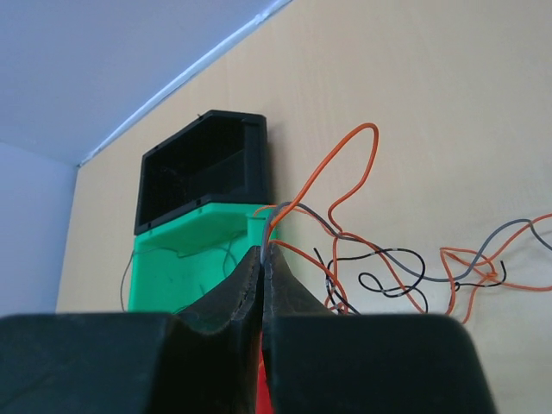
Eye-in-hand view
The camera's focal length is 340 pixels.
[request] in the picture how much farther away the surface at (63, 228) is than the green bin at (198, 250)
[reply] about 35.3 centimetres
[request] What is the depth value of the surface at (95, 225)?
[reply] about 68.0 centimetres
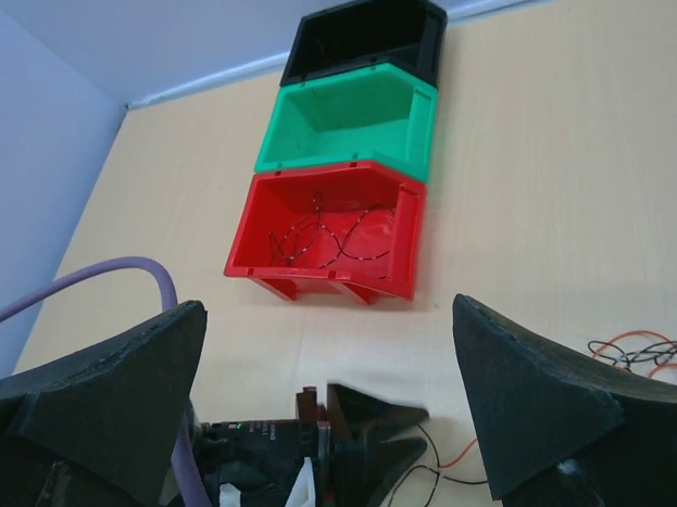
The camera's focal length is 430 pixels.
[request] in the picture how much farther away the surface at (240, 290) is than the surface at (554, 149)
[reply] about 10.5 centimetres
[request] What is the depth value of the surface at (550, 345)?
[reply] about 9.7 centimetres
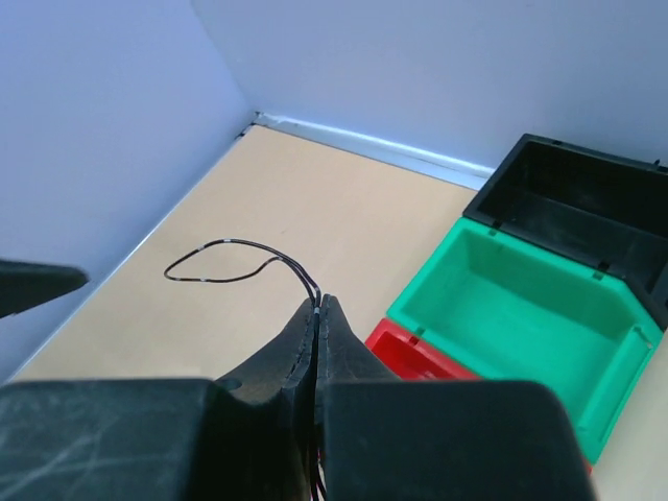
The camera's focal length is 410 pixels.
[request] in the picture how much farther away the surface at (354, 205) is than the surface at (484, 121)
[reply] about 9.4 centimetres
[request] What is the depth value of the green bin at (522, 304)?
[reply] about 39.9 centimetres
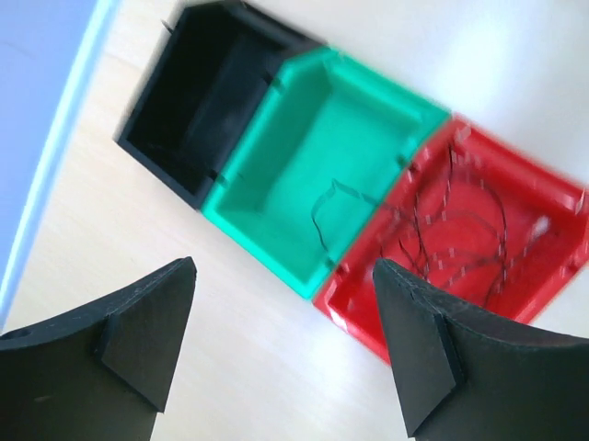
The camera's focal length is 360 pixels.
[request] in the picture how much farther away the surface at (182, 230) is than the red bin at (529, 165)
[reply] about 15.9 centimetres
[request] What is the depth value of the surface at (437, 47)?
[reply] about 31.0 centimetres
